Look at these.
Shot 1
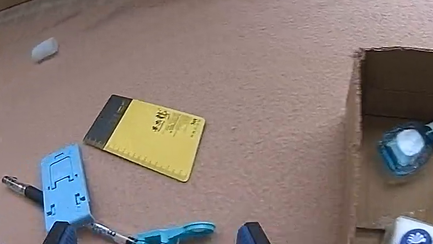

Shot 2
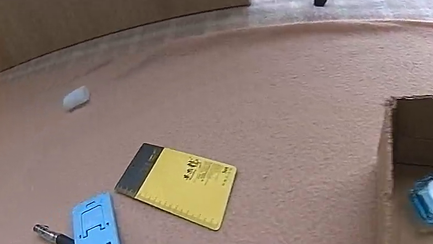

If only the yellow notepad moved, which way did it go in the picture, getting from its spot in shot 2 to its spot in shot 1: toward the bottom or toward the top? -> Toward the top.
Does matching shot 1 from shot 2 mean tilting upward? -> No.
